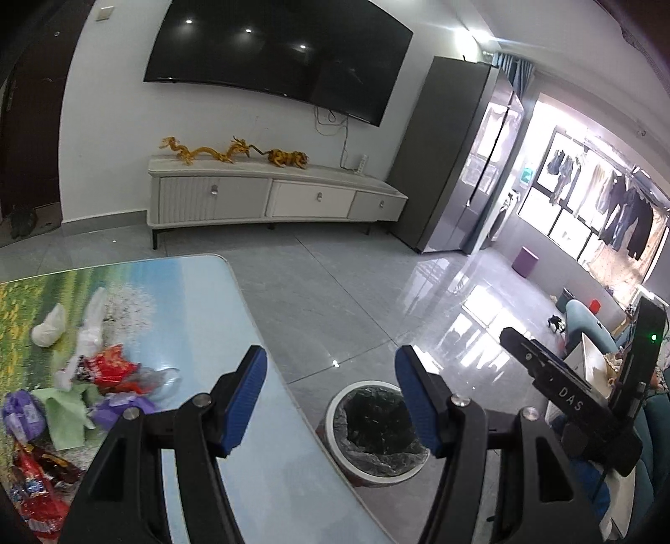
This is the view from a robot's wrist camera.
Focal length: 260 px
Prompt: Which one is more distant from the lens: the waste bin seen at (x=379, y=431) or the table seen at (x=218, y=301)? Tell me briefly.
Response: the waste bin

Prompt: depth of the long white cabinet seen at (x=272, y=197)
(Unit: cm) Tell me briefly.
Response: It's roughly 131 cm from the lens.

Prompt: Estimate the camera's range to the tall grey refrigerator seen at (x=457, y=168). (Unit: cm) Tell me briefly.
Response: Around 162 cm.

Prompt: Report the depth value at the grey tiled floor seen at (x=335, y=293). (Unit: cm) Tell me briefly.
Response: The depth is 125 cm.

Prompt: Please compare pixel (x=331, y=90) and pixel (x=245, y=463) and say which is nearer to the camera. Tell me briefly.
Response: Pixel (x=245, y=463) is closest.

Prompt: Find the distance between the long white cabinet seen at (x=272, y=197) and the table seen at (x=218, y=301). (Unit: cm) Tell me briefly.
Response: About 109 cm apart.

